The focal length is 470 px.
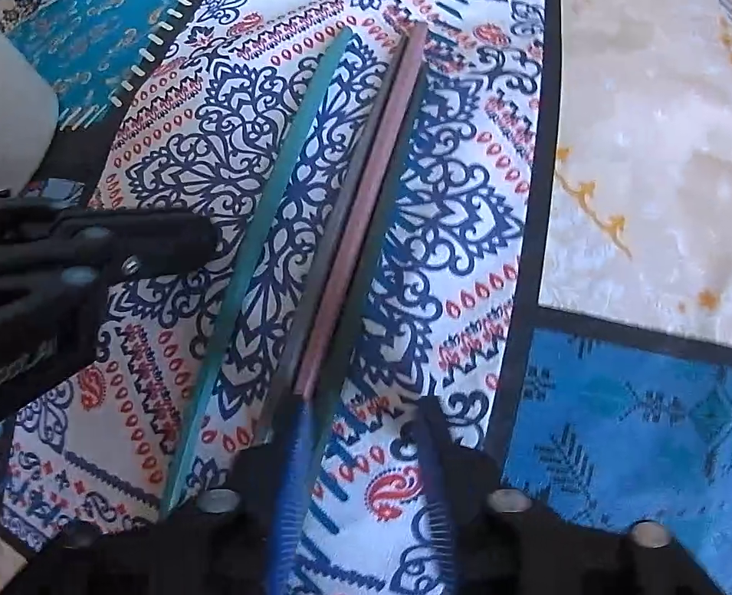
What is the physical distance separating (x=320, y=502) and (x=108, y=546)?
0.070 metres

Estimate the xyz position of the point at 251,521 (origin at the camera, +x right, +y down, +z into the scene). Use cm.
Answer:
(-2.1, 4.0, 7.7)

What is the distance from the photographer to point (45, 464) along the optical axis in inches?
5.47

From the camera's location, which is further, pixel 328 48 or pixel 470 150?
pixel 328 48

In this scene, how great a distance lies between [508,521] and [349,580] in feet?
0.225

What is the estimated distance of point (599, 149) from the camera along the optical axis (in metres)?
0.142

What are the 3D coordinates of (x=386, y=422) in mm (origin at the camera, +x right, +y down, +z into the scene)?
(6, 35, 128)

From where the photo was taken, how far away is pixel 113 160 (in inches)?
6.79

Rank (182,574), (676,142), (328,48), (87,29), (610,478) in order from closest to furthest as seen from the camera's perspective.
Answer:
(182,574) < (610,478) < (676,142) < (328,48) < (87,29)

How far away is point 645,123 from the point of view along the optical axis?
5.58 inches

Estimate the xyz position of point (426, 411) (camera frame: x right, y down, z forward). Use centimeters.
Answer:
(1.4, 2.7, 11.0)

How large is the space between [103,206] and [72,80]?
0.098 metres

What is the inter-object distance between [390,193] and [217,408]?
3.38 inches

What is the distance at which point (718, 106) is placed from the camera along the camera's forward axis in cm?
13.9

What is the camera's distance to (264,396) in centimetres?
13.6

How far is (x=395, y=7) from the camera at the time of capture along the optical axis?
172 millimetres

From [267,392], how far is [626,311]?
110mm

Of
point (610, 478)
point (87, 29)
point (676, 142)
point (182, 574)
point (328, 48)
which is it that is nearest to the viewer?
point (182, 574)

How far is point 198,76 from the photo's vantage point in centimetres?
17.4

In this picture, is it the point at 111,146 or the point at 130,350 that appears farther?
the point at 111,146

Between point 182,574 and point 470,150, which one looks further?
point 470,150

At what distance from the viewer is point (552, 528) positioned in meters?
0.069

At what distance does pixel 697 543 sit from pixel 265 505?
12.7 centimetres
